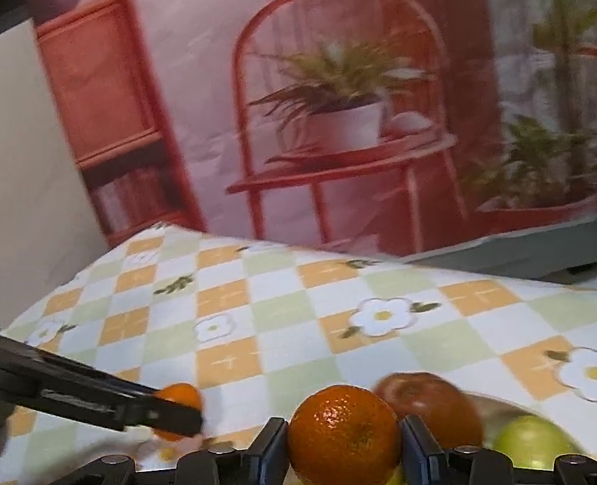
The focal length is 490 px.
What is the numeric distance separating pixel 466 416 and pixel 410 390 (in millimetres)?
32

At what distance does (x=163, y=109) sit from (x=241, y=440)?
71.5 cm

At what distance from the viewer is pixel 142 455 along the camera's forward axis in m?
0.315

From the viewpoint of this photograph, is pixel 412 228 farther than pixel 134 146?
Yes

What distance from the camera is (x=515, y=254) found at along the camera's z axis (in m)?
1.089

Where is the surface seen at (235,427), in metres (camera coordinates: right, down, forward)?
(-0.046, 0.128, 0.324)

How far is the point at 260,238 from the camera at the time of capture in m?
1.007

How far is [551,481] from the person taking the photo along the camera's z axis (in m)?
0.077

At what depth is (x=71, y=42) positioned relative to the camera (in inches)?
31.23

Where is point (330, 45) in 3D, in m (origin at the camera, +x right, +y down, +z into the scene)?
(0.052, -0.371, 0.859)

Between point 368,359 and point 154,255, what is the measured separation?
39.0 cm

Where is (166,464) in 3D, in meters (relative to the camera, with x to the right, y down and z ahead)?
(-0.095, 0.149, 0.303)

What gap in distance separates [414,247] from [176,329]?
2.298 ft

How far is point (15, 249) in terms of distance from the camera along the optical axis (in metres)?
1.251

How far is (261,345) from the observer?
406mm

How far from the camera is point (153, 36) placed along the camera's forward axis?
815mm

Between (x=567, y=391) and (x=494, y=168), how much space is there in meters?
0.804

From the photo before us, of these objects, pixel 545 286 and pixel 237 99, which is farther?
pixel 237 99

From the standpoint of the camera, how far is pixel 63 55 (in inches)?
31.56

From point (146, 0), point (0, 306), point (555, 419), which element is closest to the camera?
point (555, 419)

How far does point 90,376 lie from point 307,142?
2.332 feet

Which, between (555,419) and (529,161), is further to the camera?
(529,161)

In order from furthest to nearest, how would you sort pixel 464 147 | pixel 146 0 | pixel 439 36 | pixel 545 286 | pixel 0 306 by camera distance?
pixel 0 306, pixel 464 147, pixel 439 36, pixel 146 0, pixel 545 286
